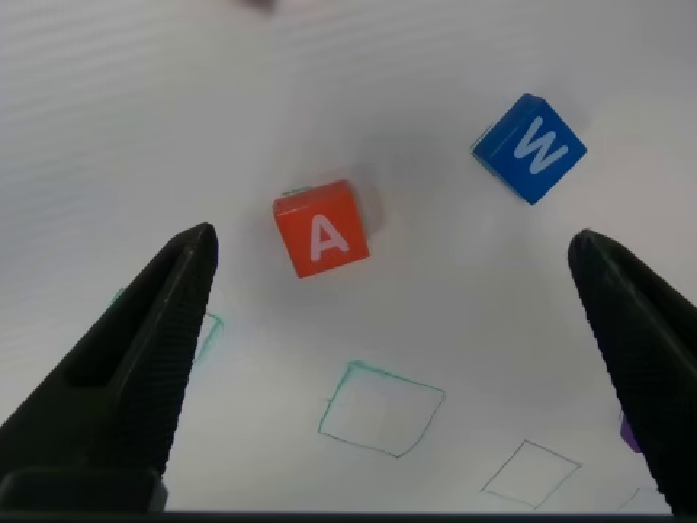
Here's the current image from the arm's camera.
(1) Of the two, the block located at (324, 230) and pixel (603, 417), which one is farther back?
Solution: pixel (603, 417)
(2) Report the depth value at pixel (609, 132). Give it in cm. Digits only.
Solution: 19.2
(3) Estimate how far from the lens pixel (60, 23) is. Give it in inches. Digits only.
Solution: 5.8
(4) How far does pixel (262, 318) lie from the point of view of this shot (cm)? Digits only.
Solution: 20.8
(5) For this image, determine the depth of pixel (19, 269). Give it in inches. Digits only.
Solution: 7.1
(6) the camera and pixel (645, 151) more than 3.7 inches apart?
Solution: yep
